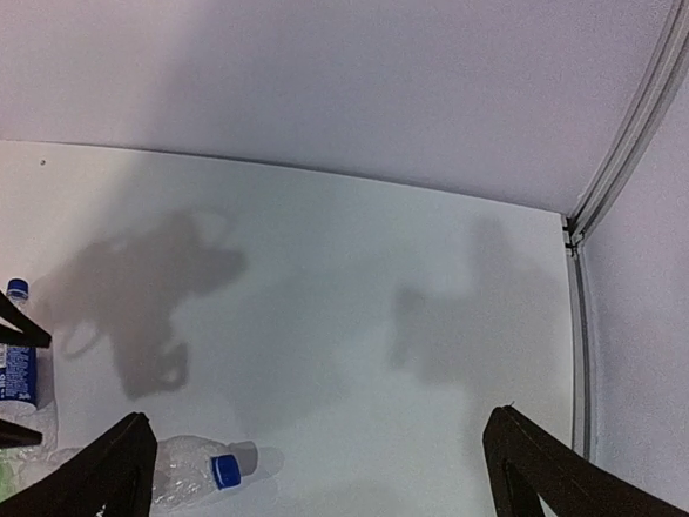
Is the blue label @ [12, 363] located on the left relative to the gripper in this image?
Yes.
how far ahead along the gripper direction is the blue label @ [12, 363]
The blue label @ [12, 363] is 18.9 cm ahead.
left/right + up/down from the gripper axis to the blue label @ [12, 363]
Go 33.7 cm left and 18.7 cm down.
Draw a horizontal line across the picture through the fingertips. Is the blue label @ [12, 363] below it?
No.
